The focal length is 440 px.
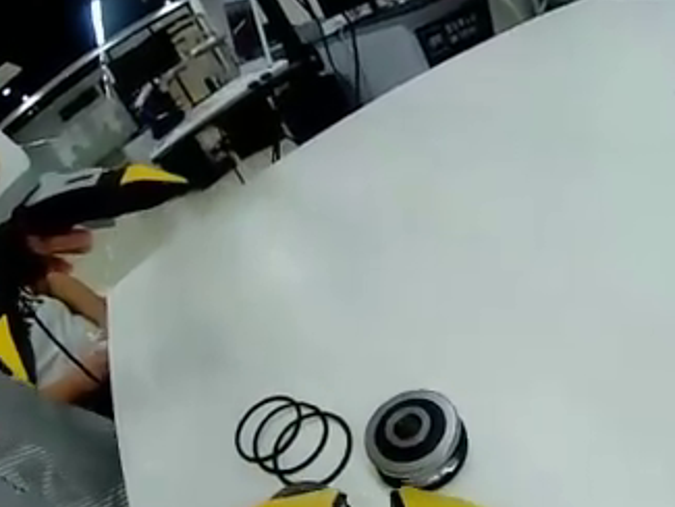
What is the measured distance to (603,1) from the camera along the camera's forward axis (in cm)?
75.3

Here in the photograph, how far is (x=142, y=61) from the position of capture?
10.183 feet

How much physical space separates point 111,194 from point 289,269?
15.8 cm

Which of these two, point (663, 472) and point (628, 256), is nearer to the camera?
point (663, 472)

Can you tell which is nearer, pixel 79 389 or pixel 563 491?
pixel 563 491

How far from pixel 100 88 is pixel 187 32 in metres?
1.272

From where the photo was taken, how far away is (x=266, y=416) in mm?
239

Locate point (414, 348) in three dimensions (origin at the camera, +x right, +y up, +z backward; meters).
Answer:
(0.041, -0.051, -0.231)

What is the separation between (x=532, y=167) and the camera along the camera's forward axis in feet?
1.053

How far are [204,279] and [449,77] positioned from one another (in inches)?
18.36

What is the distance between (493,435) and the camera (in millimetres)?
168

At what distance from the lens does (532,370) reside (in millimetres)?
185

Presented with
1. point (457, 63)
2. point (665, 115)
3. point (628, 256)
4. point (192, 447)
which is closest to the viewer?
point (628, 256)

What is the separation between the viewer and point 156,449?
25.5 cm

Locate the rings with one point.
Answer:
[295, 439]

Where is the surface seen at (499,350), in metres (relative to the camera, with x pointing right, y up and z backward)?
(0.080, -0.047, -0.204)

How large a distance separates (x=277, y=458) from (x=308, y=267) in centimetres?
17.0

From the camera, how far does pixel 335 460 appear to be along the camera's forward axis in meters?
0.195
